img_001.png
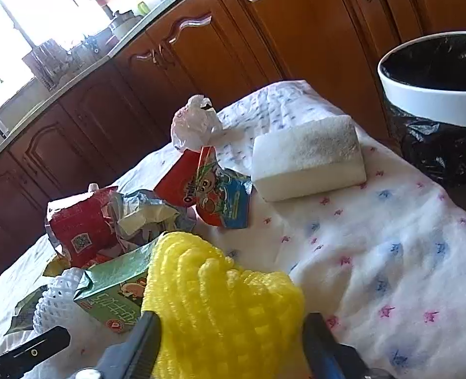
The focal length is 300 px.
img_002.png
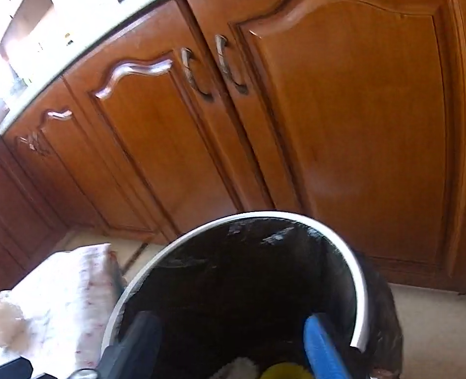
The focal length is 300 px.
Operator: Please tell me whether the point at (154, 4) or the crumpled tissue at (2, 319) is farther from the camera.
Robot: the point at (154, 4)
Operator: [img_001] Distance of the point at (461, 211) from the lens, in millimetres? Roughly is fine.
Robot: roughly 142 mm
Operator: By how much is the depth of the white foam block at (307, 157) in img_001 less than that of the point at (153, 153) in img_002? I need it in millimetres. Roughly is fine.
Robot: 552 mm
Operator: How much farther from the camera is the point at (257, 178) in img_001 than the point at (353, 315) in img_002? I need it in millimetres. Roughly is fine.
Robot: 43 mm
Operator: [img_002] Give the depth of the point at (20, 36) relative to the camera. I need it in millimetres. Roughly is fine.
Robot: roughly 1364 mm
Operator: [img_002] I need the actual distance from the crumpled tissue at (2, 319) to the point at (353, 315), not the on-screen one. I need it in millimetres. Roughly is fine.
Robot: roughly 411 mm
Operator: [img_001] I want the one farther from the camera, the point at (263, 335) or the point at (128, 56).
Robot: the point at (128, 56)
